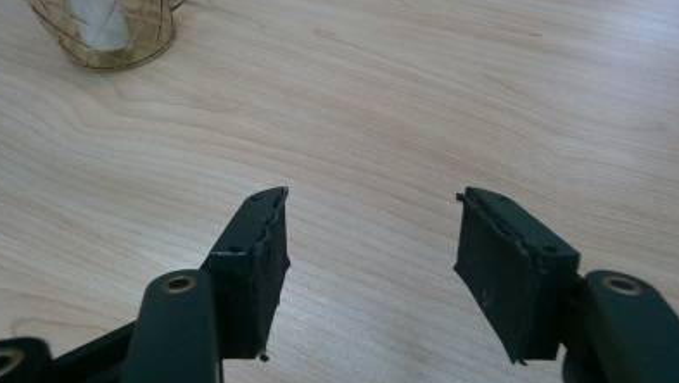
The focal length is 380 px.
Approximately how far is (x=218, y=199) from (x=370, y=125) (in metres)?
0.088

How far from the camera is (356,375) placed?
13.5 centimetres

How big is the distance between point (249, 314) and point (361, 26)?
232mm

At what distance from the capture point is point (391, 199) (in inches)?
6.97

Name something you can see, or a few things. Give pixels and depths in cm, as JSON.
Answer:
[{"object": "cup", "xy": [113, 28], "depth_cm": 21.7}]

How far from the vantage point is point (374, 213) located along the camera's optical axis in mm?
173

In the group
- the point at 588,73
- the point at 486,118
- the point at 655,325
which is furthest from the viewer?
the point at 588,73

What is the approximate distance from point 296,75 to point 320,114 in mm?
38

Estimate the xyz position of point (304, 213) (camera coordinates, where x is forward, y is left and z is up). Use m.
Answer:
(0.173, 0.016, -0.010)

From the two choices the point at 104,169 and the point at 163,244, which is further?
the point at 104,169

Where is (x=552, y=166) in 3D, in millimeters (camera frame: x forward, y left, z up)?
(187, -107, 13)

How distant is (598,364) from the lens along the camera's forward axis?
6.2 centimetres

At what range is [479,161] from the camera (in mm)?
189

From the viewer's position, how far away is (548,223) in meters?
0.169

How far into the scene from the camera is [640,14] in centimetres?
26.3

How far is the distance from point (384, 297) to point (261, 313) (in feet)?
0.272

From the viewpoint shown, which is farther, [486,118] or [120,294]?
[486,118]

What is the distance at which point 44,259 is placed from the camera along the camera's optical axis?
0.161m
